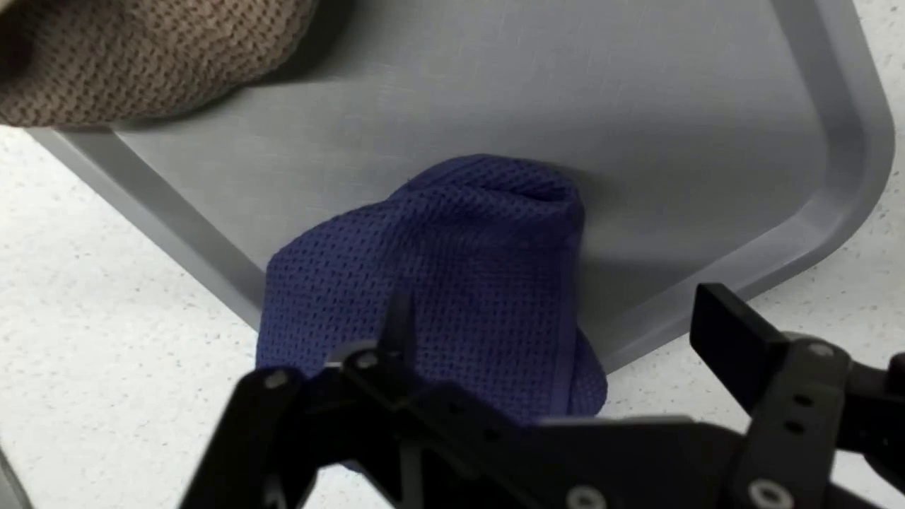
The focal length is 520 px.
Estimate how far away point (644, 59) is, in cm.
22.7
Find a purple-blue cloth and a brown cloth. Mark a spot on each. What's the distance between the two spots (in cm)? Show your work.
Purple-blue cloth: pixel (466, 242), depth ≈ 23.9 cm
Brown cloth: pixel (108, 61), depth ≈ 18.7 cm
Offset across the image ≈ 14.6 cm
Depth offset = 23.9 − 18.7 = 5.2 cm
Straight-line distance = √(offset across the image² + depth offset²) = √(14.6² + 5.2²) = 15.5 cm
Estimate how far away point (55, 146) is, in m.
0.23
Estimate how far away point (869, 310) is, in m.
0.29
